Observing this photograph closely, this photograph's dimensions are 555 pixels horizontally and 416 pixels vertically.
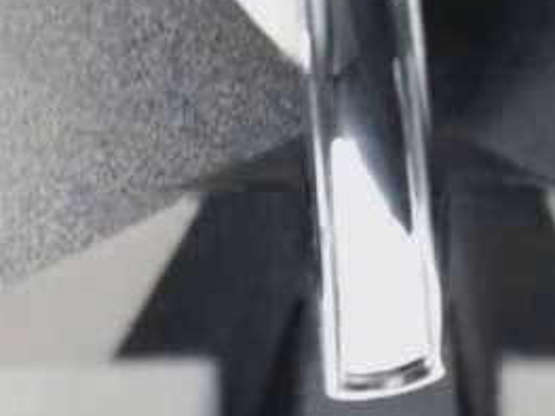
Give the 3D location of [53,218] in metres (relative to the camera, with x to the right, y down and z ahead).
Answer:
(-0.030, 0.001, 0.182)

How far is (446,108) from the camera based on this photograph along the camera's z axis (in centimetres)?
15.8

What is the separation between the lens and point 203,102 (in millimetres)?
164

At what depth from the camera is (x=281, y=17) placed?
153 millimetres

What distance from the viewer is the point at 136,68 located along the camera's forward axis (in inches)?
6.40

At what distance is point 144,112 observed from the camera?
0.167m

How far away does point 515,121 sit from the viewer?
0.158 m

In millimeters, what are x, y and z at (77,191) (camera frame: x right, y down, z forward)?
(-26, -2, 178)

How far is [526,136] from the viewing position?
159mm

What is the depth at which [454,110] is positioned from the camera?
158 mm

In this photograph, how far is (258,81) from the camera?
0.160 m
